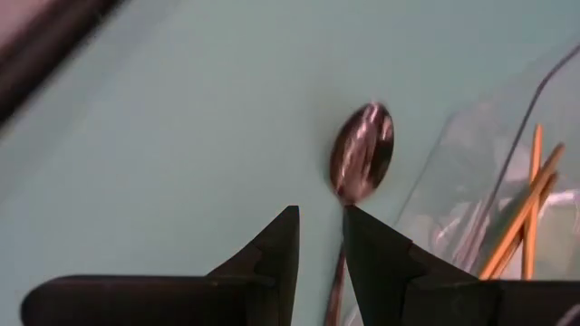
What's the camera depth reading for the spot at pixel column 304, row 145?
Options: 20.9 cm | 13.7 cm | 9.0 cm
20.9 cm
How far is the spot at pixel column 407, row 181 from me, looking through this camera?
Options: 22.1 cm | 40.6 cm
22.1 cm
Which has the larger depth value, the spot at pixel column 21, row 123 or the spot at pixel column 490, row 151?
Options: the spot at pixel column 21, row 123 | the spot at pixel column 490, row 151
the spot at pixel column 490, row 151
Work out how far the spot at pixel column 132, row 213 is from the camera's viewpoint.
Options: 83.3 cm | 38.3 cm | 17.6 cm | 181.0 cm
17.6 cm
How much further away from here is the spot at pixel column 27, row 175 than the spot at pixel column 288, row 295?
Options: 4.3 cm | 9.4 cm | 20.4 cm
9.4 cm
